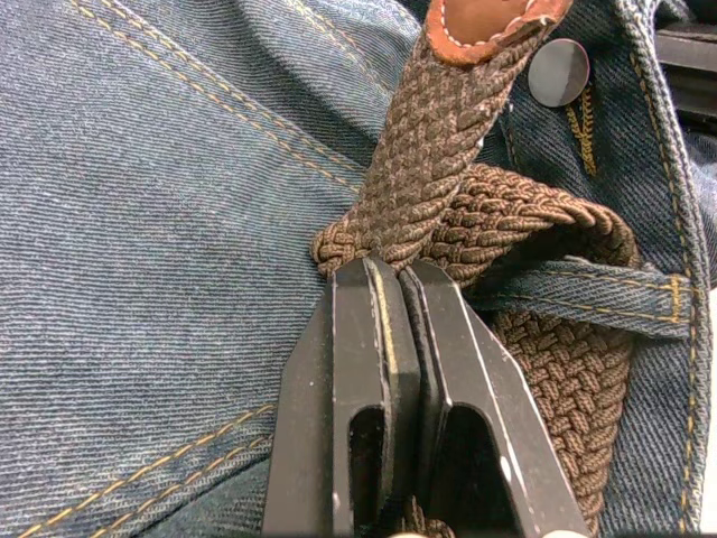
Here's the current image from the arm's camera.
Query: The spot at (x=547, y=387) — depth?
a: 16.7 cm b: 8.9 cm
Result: b: 8.9 cm
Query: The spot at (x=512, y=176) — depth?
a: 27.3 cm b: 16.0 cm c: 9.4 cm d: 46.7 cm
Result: c: 9.4 cm
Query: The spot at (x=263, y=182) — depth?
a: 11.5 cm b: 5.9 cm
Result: a: 11.5 cm
